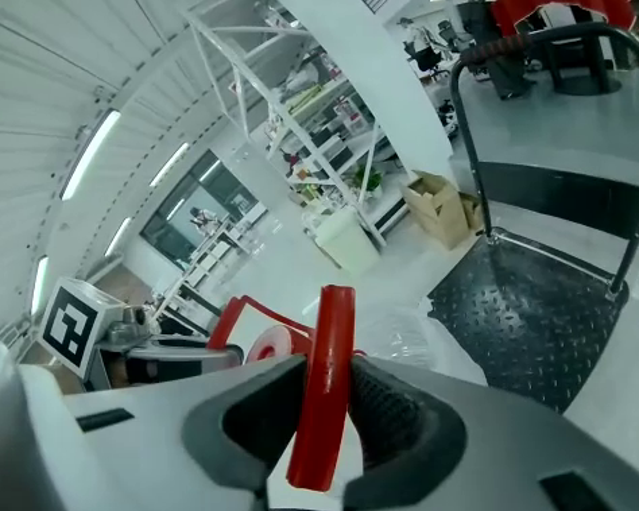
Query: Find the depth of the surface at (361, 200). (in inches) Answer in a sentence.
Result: The distance between the lens and the surface at (361, 200) is 49.4 in.
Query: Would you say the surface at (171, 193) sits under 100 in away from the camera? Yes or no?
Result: no
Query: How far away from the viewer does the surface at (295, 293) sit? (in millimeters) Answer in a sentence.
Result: Relative to the camera, the surface at (295, 293) sits at a depth of 1871 mm.
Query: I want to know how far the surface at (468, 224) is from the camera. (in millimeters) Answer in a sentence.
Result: In camera coordinates, the surface at (468, 224) has a depth of 969 mm.
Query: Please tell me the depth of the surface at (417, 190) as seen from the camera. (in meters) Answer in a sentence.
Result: The surface at (417, 190) sits 1.164 m from the camera.
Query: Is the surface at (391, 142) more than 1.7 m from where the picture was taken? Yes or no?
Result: no
